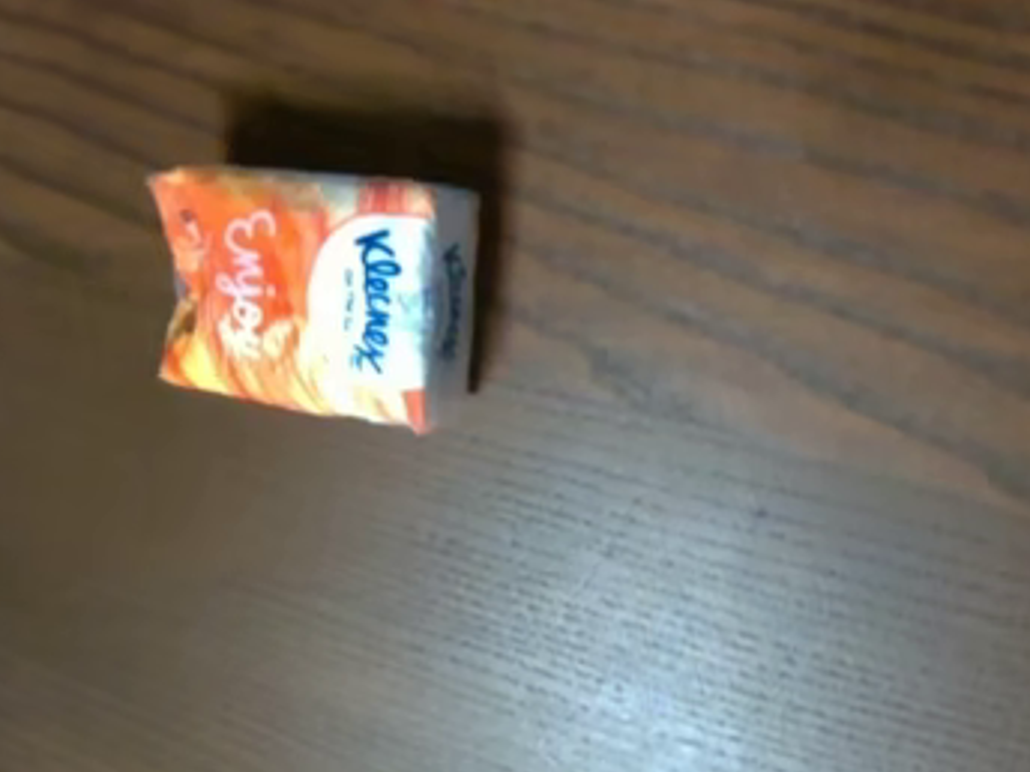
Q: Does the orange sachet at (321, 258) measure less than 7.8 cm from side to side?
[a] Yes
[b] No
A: a
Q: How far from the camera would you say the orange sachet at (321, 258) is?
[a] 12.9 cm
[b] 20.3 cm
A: b
